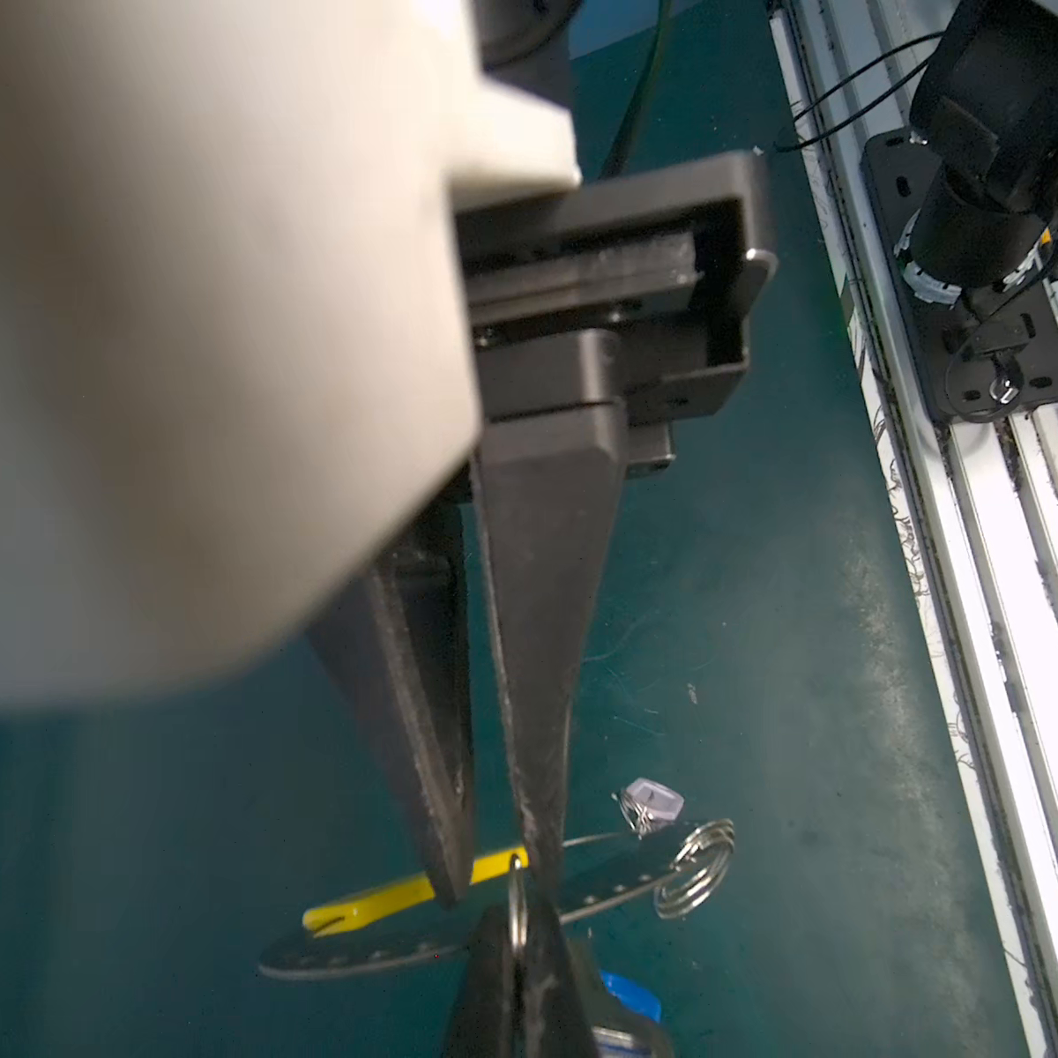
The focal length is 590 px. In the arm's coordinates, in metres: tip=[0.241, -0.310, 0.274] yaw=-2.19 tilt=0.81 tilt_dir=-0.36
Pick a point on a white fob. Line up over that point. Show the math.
White fob: at (655, 800)
Going straight down, the gripper lands at: (634, 808)
Offset right in the picture ≈ 0.013 m
Offset up in the picture ≈ 0.004 m
Picture right, in the arm's axes = (cos(yaw), sin(yaw)) = (cos(-2.19), sin(-2.19)) = (-0.580, -0.814)
Picture up, in the arm's axes = (-sin(yaw), cos(yaw)) = (0.814, -0.580)
Move = offset right * picture right + offset up * picture up = 0.013 * (-0.580, -0.814) + 0.004 * (0.814, -0.580) = (-0.004, -0.013) m
Goal = tip + move = (0.241, -0.310) + (-0.004, -0.013) = (0.237, -0.323) m
Length of the move = sqrt((-0.004)^2 + (-0.013)^2) = 0.014 m
Lined up before moving (within 0.02 m)? 0.014 < 0.02, so yes
